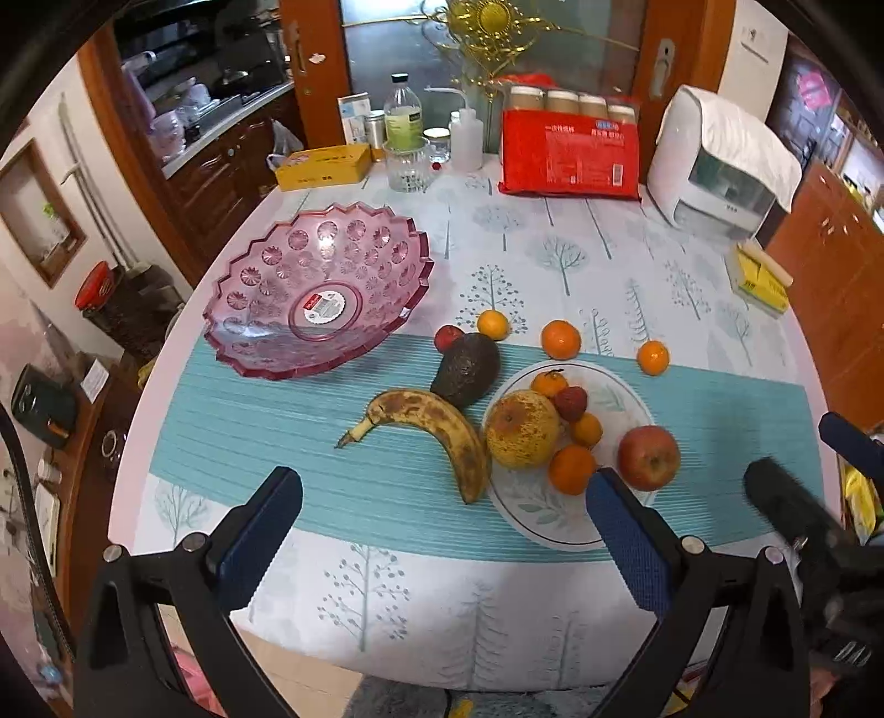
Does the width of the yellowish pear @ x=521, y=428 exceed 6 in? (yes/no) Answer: No.
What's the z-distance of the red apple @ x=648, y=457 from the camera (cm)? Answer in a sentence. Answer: Measured from the camera, the red apple @ x=648, y=457 is 26.1 cm away.
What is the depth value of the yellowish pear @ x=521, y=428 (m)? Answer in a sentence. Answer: The distance between the lens and the yellowish pear @ x=521, y=428 is 0.274 m.
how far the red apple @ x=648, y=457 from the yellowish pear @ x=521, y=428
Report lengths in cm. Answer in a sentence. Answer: From the red apple @ x=648, y=457 to the yellowish pear @ x=521, y=428 it is 12.7 cm.
